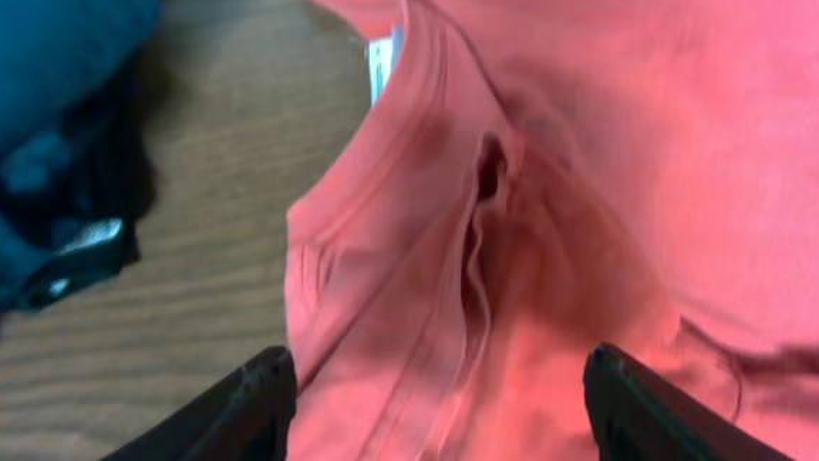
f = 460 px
Operator: Under 40 centimetres from my fingertips to the navy garment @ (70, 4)?
Robot: yes
